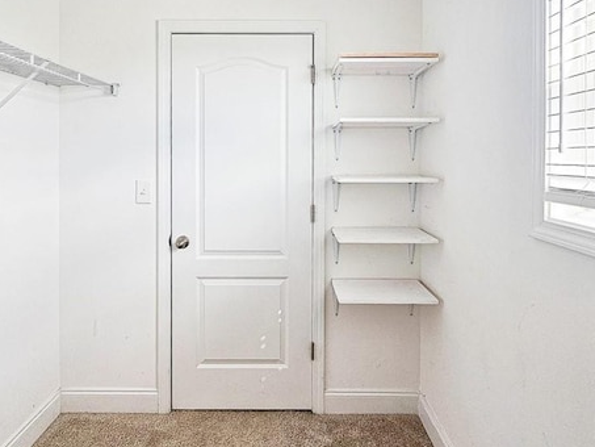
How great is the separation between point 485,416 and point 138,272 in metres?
1.79

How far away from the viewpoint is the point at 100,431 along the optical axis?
237 cm

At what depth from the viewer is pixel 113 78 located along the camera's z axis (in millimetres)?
2412

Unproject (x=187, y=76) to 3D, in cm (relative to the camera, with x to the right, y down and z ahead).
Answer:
(-60, -79, 243)

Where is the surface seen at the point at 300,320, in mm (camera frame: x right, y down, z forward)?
(11, 532, 2577)

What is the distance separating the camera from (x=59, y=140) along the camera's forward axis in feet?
7.96

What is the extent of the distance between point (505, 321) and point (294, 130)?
4.59 ft

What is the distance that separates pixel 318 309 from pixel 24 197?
5.23ft

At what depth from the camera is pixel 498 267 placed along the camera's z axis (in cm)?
164

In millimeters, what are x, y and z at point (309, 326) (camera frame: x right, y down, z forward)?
(62, 567, 2579)

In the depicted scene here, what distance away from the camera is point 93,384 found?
255 centimetres

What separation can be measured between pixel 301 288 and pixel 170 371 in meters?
0.86

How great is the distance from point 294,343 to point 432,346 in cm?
73

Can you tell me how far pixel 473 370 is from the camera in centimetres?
186

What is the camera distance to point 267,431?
94.4 inches

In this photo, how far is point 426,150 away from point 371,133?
30 cm

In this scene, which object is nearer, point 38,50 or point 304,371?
point 38,50

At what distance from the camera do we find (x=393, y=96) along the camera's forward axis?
2.47 meters

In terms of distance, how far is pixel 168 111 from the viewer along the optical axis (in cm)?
243
